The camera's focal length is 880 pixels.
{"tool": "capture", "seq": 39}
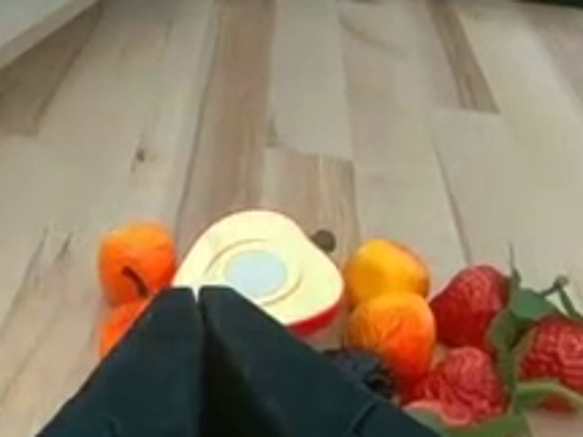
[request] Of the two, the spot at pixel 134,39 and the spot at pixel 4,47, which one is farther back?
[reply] The spot at pixel 134,39.
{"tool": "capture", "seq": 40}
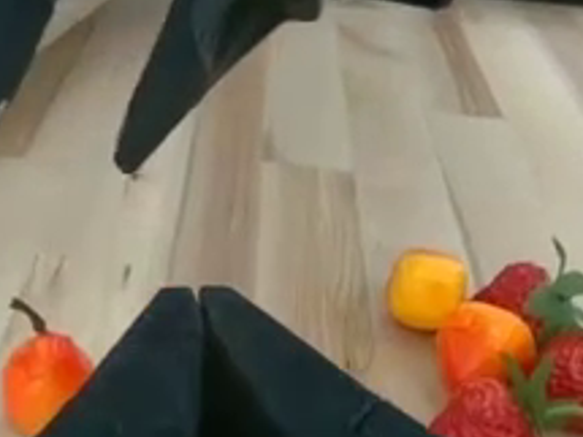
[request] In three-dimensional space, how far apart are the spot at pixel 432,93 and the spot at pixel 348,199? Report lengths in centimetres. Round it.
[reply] 14 cm.
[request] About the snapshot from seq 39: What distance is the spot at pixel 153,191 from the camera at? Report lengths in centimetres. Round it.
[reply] 40 cm.
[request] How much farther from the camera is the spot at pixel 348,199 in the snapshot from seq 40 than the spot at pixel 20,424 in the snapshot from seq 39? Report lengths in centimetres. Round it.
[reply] 14 cm.
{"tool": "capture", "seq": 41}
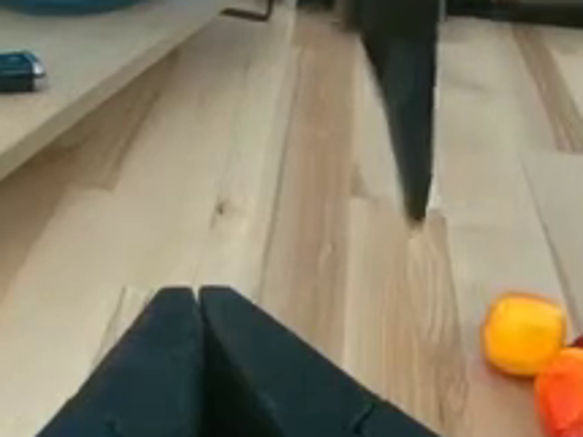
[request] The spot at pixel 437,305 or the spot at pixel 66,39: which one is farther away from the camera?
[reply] The spot at pixel 66,39.
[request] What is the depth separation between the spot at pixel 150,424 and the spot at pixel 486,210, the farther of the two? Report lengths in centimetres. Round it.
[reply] 37 cm.
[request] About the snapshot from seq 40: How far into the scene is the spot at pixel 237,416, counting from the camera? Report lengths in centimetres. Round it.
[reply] 8 cm.
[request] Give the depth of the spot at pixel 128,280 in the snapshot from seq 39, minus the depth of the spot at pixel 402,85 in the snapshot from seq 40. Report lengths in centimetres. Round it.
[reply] -22 cm.
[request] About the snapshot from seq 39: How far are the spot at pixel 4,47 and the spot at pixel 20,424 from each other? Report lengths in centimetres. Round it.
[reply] 20 cm.
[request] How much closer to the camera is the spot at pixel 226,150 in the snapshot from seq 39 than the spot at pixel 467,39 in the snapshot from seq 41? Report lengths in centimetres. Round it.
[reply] 21 cm.
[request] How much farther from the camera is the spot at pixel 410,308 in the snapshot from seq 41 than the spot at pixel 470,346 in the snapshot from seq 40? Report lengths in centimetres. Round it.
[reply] 6 cm.
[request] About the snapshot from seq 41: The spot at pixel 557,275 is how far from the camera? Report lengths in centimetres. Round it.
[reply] 40 cm.
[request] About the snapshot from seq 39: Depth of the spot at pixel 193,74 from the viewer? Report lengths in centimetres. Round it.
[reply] 51 cm.
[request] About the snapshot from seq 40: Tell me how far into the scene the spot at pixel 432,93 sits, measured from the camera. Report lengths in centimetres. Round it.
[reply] 53 cm.
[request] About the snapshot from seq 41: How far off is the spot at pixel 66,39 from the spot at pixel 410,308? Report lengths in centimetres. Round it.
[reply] 22 cm.
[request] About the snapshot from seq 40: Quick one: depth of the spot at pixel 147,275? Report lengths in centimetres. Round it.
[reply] 34 cm.
